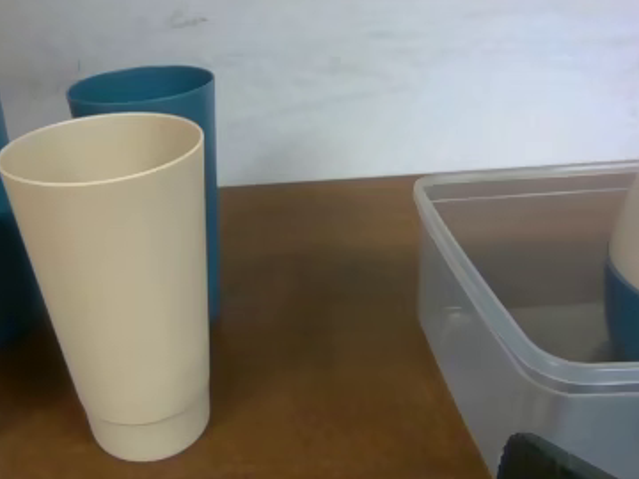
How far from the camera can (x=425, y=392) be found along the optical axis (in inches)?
13.77

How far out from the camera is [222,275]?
1.515 ft

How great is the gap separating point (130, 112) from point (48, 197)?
3.55 inches

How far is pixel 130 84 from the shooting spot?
0.364 meters

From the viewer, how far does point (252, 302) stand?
429 millimetres

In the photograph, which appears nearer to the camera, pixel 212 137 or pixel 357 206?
pixel 212 137

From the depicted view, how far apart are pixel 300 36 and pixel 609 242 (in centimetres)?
33.3

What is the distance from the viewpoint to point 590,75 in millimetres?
622

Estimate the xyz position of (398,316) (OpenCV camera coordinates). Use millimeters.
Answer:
(54, 54, 416)

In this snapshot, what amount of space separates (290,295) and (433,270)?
130 millimetres

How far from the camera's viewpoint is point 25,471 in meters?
0.284

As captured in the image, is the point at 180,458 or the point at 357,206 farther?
the point at 357,206

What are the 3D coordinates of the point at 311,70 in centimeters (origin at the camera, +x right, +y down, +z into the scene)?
(-1.0, -16.6, 57.9)

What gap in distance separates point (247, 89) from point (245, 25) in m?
0.061

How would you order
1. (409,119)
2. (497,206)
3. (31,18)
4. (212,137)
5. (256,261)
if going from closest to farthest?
(212,137) → (497,206) → (256,261) → (31,18) → (409,119)

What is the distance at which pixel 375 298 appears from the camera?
0.436 metres

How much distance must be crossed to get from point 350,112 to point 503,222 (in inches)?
10.32

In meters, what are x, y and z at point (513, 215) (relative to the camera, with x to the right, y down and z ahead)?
(0.120, -0.015, 0.388)

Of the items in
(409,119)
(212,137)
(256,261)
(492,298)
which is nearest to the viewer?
(492,298)

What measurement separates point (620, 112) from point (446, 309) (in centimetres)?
41.9

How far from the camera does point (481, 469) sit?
0.990ft

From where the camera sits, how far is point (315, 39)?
566 millimetres

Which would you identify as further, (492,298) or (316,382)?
(316,382)
